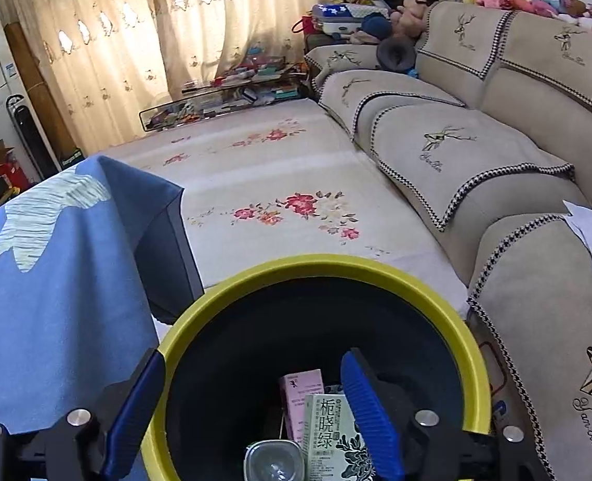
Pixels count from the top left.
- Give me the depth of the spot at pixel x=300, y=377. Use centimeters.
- 30.7 centimeters.
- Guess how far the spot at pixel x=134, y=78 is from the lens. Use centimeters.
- 221.7 centimeters.
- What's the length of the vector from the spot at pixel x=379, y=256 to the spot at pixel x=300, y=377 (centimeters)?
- 67.4 centimeters.
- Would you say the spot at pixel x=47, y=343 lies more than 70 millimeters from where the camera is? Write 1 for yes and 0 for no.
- 1
